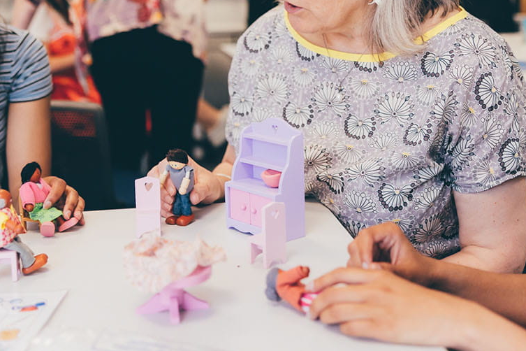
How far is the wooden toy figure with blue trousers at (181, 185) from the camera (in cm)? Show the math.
Endpoints: (179, 148), (179, 225)
Actual size ≈ 13.3 cm
Size in the image = 225 - 148 = 77 px
Focal length ≈ 740 px
Depth = focal length * actual size / size in the image = 740 * 13.3 / 77 = 127.8 cm
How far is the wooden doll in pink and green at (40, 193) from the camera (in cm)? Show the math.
Endpoints: (23, 167), (73, 227)
Actual size ≈ 12.9 cm
Size in the image = sqrt((73 - 23)^2 + (227 - 167)^2) = 78 px
Depth = focal length * actual size / size in the image = 740 * 12.9 / 78 = 122.4 cm
